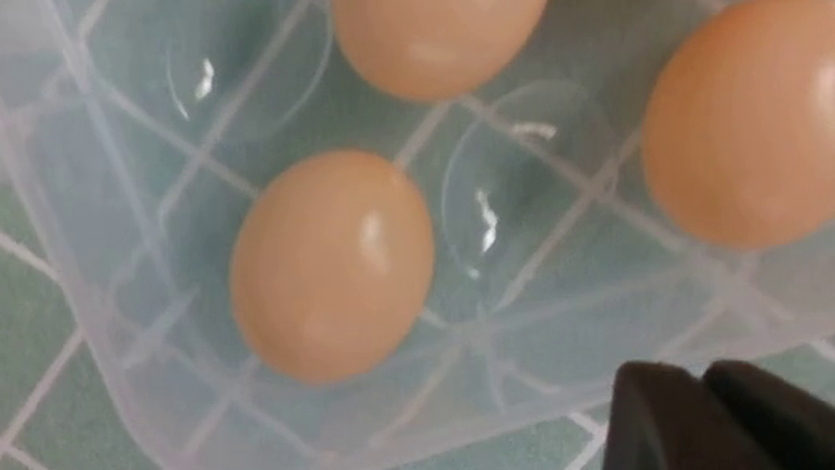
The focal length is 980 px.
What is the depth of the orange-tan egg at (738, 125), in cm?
19.0
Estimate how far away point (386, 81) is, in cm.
19.1
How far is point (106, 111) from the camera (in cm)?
23.4
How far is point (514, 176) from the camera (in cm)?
22.6
